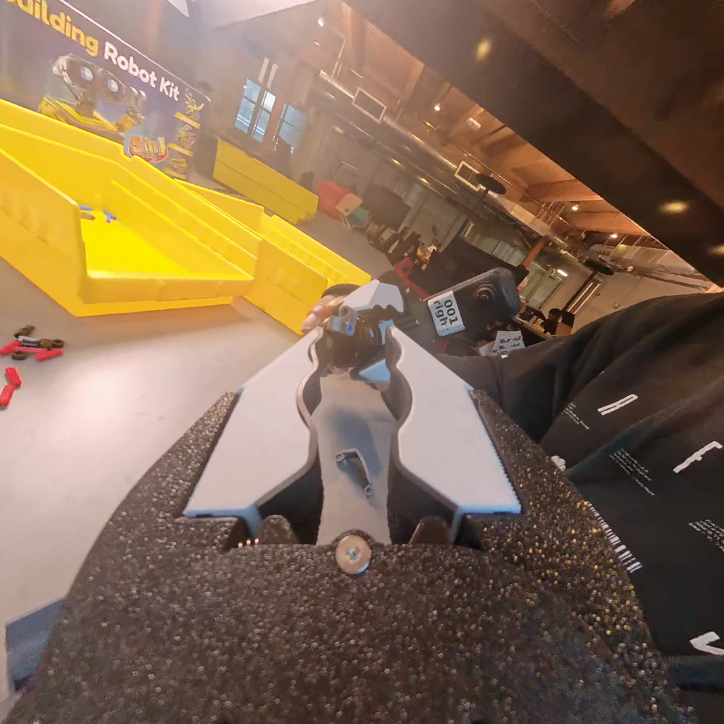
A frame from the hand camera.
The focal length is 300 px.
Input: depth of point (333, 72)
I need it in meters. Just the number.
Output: 4.61
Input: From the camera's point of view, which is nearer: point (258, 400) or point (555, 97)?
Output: point (258, 400)
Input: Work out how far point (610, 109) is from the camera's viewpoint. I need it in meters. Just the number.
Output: 2.98
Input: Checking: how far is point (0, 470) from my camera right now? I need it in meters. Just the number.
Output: 0.16
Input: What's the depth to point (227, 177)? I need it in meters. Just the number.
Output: 0.88
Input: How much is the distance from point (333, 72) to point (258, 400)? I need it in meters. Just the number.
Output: 6.33
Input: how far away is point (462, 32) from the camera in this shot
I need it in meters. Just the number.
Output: 2.92
